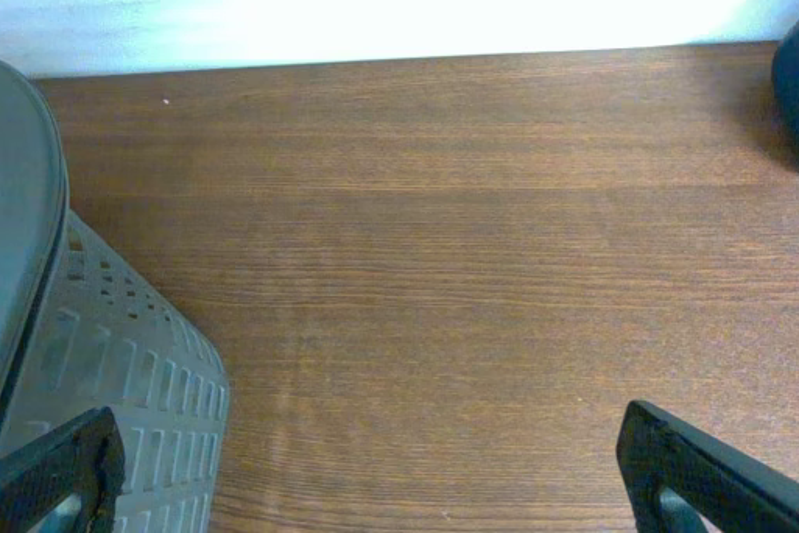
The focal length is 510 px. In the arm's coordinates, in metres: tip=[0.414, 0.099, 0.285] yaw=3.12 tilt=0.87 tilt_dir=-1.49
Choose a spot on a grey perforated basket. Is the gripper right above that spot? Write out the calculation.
Grey perforated basket: pixel (27, 332)
Where the gripper would land: (423, 460)
Error right in the image ~ -0.100 m
Error up in the image ~ 0.028 m
Image right, in the arm's axes = (cos(yaw), sin(yaw)) = (cos(3.12), sin(3.12)) = (-1.000, 0.022)
Image up, in the arm's axes = (-sin(yaw), cos(yaw)) = (-0.022, -1.000)
Move = error right * image right + error up * image up = -0.100 * (-1.000, 0.022) + 0.028 * (-0.022, -1.000) = (0.099, -0.030) m
Goal = tip + move = (0.414, 0.099) + (0.099, -0.030) = (0.513, 0.069) m
Length of the move = sqrt(0.099**2 + (-0.030)**2) = 0.103 m
Lined up (within 0.02 m)? 0.103 >= 0.02, so no
